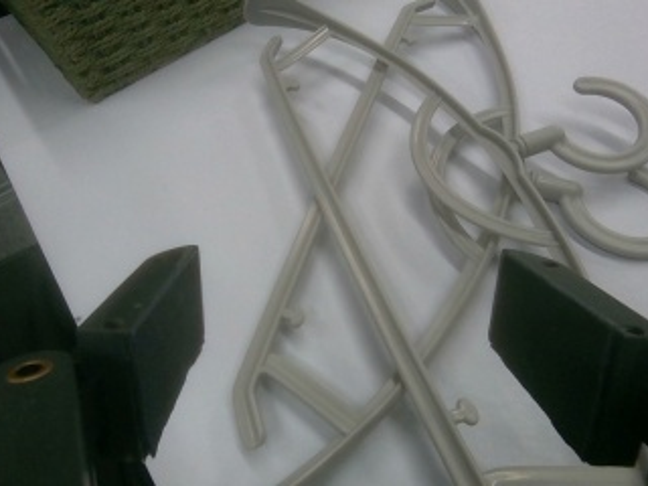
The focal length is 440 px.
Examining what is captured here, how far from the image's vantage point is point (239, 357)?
212 millimetres

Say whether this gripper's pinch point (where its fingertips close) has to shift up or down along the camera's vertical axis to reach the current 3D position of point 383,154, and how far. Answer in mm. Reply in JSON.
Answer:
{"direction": "up", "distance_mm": 62}

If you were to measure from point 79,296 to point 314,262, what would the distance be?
13.2 centimetres

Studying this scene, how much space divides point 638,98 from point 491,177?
0.096 metres

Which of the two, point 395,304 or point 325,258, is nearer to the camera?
point 395,304

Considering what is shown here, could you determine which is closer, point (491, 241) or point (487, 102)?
point (491, 241)

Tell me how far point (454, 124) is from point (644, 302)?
0.483 feet

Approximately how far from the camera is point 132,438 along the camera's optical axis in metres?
0.069

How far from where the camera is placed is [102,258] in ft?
0.832

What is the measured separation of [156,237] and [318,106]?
0.144m

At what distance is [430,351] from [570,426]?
12.3 centimetres

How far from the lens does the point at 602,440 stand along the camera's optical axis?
7.4 cm

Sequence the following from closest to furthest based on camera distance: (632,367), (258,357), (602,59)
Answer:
(632,367) < (258,357) < (602,59)

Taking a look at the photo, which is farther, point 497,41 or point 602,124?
point 497,41

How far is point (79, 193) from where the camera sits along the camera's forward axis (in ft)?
0.936

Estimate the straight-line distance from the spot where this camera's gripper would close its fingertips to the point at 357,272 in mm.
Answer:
113

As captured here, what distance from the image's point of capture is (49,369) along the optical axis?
0.064 metres

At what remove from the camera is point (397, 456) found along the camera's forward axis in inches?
7.12

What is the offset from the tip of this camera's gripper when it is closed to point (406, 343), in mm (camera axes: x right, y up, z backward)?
(32, -39, -87)

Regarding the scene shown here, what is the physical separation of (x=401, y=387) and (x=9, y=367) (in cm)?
15.7

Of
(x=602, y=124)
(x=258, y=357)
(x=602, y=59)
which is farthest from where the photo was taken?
(x=602, y=59)

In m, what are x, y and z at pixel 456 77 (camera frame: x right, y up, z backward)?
(0.094, 0.117, -0.314)

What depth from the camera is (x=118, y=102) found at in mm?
338

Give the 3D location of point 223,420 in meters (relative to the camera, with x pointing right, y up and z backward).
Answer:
(-0.045, -0.079, -0.195)

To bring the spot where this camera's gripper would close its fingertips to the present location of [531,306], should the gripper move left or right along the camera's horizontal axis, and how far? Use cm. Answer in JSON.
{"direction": "right", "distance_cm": 3.8}

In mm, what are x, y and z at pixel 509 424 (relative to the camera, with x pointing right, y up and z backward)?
(76, -75, -184)

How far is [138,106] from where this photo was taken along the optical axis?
1.089 feet
